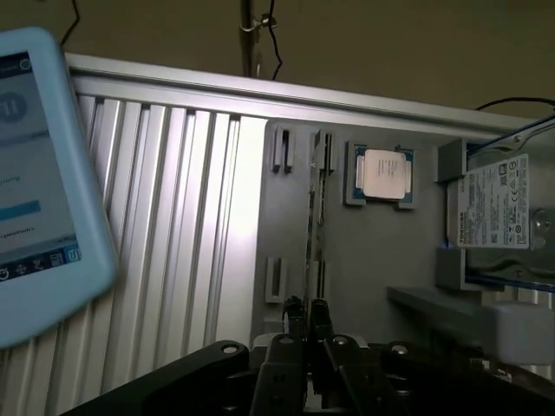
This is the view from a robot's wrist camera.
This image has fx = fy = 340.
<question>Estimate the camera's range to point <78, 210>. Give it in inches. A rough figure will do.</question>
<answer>10</answer>
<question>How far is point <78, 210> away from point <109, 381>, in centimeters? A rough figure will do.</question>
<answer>14</answer>
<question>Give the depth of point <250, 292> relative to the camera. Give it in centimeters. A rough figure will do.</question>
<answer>29</answer>
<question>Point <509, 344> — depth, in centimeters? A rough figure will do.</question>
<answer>16</answer>
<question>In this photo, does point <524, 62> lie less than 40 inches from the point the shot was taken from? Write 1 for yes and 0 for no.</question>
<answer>0</answer>
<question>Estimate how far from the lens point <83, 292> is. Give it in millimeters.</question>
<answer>246</answer>
